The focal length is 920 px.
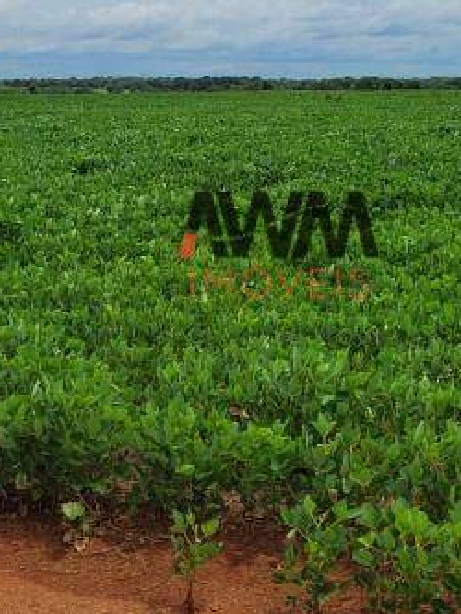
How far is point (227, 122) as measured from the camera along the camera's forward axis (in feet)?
122

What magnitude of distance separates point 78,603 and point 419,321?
4.39 meters

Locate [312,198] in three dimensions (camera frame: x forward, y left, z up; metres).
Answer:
(16.52, -1.48, 1.98)

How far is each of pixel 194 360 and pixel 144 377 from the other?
0.42 metres

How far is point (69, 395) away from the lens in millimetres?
5685

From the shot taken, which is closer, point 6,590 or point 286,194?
point 6,590

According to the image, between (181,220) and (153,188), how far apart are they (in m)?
3.32

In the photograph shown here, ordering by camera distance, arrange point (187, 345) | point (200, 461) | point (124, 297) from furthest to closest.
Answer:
point (124, 297) > point (187, 345) > point (200, 461)

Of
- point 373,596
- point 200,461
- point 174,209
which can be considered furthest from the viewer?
point 174,209

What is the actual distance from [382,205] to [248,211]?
7.52 feet

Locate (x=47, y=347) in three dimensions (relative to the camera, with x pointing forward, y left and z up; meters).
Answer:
(7.27, 1.43, -0.30)

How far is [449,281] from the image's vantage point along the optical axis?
9.59 m

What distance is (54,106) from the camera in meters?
58.1

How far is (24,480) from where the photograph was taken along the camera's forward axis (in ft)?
18.0

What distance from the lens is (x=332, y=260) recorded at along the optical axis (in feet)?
36.5

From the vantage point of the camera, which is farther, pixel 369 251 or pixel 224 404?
pixel 369 251

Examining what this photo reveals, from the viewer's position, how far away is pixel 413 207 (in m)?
15.2

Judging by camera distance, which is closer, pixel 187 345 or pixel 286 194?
pixel 187 345

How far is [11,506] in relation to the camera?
5.76m

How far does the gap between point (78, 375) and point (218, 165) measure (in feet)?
51.7

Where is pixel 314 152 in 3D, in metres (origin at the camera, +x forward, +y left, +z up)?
(24.20, -2.24, 4.13)

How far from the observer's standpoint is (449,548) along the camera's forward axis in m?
4.25

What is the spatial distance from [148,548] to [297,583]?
3.67ft
